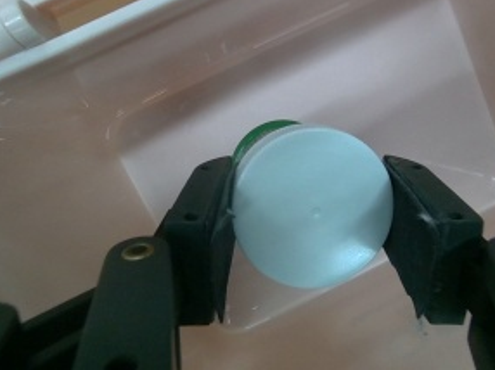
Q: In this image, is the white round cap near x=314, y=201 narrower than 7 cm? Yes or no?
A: yes
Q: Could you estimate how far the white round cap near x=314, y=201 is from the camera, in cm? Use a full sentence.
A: The white round cap near x=314, y=201 has a depth from the camera of 9.0 cm.
